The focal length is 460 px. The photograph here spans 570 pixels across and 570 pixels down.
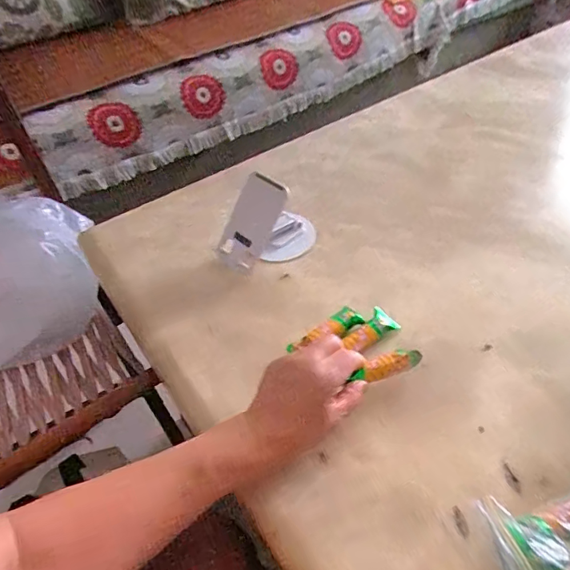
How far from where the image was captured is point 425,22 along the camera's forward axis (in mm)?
1444

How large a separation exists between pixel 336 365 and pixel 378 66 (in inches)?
52.29

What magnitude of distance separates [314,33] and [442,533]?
50.54 inches

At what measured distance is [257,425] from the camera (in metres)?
0.371

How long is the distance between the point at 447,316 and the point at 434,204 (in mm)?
215

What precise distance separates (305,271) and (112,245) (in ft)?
0.965

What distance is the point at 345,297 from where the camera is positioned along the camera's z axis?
540 millimetres

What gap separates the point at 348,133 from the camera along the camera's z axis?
2.495 ft

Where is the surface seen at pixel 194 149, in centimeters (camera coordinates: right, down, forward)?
(-25.5, -38.0, 128.1)

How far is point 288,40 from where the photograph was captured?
4.060ft

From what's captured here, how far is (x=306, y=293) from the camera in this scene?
0.547m

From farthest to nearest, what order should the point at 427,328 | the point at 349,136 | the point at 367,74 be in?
the point at 367,74, the point at 349,136, the point at 427,328

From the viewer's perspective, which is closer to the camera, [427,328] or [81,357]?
[427,328]

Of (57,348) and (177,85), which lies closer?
(57,348)

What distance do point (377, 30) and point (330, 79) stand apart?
7.59 inches

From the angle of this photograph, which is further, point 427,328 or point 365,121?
point 365,121

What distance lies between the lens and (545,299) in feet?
1.721

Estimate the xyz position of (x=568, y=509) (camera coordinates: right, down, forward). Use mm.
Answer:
(218, 173, 351)

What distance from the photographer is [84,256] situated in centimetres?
68.7

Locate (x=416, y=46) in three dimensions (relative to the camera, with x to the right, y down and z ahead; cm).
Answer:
(42.4, -76.8, 146.9)

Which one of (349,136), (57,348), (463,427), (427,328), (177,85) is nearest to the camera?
(463,427)

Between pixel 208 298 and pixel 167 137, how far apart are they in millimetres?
834

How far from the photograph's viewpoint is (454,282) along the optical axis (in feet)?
1.787
